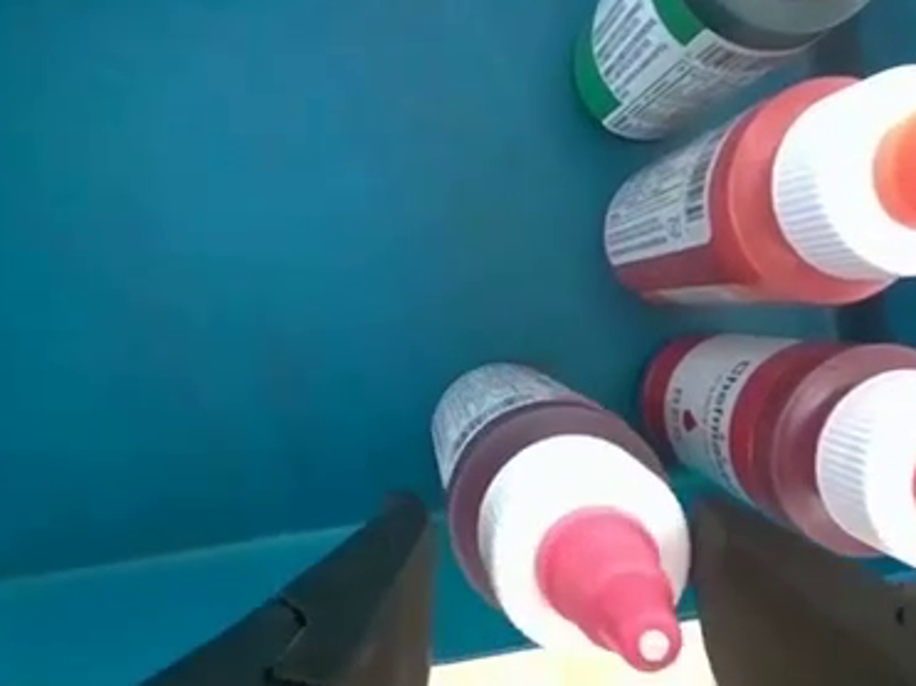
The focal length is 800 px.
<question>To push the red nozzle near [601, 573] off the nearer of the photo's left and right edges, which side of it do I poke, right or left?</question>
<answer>Left</answer>
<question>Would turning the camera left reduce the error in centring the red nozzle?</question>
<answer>No</answer>
